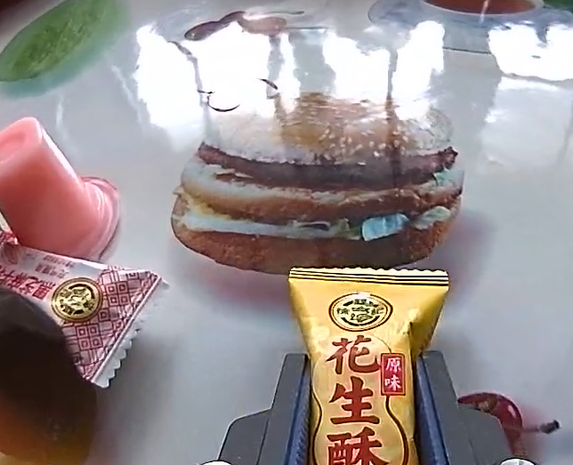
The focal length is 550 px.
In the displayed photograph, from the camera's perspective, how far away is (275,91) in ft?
0.692

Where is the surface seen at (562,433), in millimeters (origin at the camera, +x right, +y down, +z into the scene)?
(65, 49, 113)

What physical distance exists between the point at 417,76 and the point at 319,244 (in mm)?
87

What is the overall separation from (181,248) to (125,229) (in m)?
0.024

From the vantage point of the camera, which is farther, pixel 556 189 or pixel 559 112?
pixel 559 112

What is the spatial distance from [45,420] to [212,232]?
3.04 inches

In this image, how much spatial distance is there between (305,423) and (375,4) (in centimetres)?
20.9

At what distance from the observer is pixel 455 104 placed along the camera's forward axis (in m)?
0.190

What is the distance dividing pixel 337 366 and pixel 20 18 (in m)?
0.323

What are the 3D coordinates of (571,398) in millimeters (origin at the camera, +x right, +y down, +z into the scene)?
(70, 42, 118)

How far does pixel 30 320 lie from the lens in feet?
0.483

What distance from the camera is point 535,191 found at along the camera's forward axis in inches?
6.27

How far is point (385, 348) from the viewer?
11.1 cm

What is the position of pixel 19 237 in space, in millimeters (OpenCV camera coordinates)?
(-87, 2, 163)

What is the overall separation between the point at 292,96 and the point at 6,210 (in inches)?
4.44

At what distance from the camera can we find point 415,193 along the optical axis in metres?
0.167

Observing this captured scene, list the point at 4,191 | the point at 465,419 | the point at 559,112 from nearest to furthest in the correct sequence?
the point at 465,419
the point at 4,191
the point at 559,112

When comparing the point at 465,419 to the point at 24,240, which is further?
the point at 24,240

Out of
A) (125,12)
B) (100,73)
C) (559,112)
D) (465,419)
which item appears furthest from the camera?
(125,12)

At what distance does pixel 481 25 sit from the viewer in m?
0.221

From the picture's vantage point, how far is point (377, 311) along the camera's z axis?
0.397 ft

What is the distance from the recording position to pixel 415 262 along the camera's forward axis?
5.95 inches
